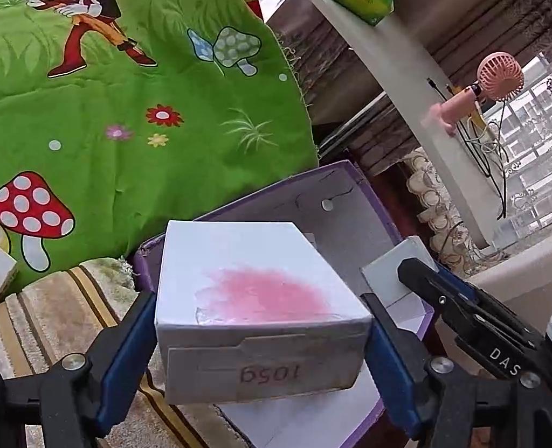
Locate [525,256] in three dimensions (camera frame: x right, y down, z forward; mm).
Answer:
(1159, 163, 1220)

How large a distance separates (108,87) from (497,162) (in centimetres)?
91.7

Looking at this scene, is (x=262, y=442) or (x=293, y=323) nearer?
(x=293, y=323)

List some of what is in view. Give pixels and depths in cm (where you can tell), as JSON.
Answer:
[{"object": "purple bin", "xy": [370, 186]}, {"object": "green cartoon cloth", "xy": [47, 62], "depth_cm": 22.3}, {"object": "striped towel", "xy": [20, 348], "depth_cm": 10.9}]

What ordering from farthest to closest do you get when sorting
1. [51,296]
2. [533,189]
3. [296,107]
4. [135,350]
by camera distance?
[533,189] > [296,107] > [51,296] > [135,350]

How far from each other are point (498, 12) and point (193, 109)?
1346mm

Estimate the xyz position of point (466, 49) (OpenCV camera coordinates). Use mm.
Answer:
(793, -697, 1056)

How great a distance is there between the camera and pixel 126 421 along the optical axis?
0.114 m

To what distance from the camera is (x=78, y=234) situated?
0.648 ft

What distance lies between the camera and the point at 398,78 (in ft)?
1.532

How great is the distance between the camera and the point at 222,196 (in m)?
0.281

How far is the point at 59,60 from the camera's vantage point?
0.765 feet

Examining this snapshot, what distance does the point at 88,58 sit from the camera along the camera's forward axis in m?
0.253

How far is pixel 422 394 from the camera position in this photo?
0.069 metres

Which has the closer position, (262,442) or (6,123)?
(6,123)

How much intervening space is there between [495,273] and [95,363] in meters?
1.674

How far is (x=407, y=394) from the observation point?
0.069 meters

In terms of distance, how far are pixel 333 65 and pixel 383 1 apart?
639 millimetres
